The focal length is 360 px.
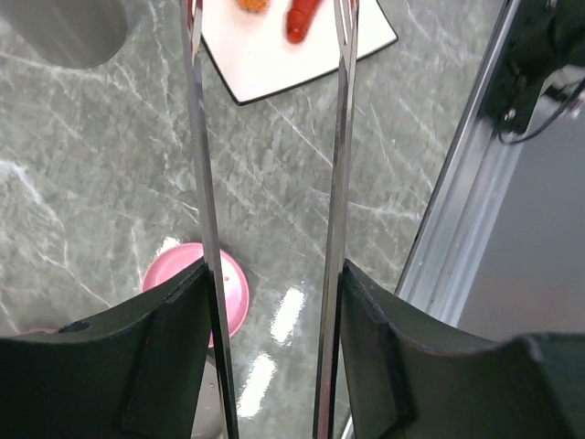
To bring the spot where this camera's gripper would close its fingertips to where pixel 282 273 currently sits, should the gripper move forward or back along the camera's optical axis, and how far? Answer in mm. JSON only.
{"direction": "forward", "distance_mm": 268}

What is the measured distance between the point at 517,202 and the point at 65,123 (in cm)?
56.0

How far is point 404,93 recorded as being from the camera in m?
0.453

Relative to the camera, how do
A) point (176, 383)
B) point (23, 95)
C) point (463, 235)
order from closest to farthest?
point (176, 383)
point (23, 95)
point (463, 235)

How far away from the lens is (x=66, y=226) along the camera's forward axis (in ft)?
1.238

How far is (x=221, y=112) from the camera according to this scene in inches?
16.18

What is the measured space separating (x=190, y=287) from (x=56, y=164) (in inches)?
14.04

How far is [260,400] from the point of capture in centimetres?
40.9

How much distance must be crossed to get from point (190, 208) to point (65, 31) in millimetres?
200

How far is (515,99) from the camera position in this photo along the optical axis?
46.8cm

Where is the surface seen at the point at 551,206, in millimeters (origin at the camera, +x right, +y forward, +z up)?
(357, 485, 21)

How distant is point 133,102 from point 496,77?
0.456m

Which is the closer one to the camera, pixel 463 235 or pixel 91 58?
pixel 91 58

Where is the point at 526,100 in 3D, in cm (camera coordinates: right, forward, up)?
(31.0, 46.6, 16.0)

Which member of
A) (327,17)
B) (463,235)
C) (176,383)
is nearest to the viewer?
(176,383)

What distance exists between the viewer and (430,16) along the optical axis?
1.520ft

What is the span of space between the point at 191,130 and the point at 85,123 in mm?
112

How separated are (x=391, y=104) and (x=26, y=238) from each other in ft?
1.454

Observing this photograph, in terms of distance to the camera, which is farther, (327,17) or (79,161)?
(327,17)

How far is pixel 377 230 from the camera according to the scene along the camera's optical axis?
1.443 feet

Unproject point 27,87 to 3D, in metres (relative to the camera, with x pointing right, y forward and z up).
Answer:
(-0.279, 0.375, 0.142)

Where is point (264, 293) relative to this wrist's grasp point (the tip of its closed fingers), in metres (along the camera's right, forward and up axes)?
(-0.025, 0.264, -0.064)

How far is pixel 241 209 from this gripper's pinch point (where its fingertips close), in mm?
269

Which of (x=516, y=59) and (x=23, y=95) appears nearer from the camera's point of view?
(x=23, y=95)

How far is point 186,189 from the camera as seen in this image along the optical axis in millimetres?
401

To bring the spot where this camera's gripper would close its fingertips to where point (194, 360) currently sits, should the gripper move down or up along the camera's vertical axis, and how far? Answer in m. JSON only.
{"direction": "down", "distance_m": 0.027}

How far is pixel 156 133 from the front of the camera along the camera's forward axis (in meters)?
0.397
